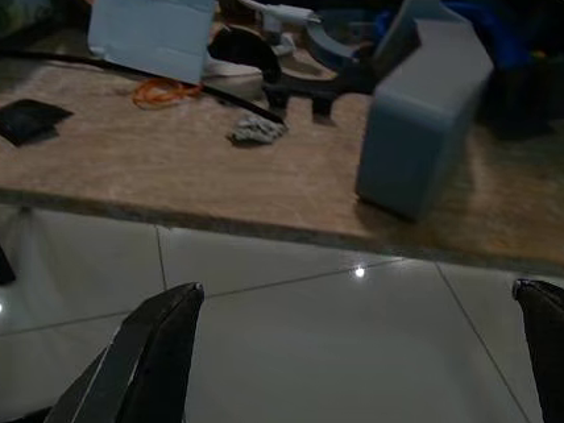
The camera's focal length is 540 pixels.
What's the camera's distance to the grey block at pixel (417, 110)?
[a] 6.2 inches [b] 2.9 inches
[a] 6.2 inches
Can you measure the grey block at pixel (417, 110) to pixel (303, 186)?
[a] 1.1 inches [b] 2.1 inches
[b] 2.1 inches
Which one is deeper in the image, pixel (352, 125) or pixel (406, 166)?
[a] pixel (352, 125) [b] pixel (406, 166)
[a] pixel (352, 125)
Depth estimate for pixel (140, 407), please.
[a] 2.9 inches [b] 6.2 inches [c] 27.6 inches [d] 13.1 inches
[a] 2.9 inches
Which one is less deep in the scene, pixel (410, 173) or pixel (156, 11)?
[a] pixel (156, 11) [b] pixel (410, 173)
[b] pixel (410, 173)
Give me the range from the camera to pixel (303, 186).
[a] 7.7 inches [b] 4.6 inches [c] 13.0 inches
[a] 7.7 inches
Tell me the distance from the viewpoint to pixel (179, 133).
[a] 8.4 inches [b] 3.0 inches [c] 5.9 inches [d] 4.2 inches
[a] 8.4 inches
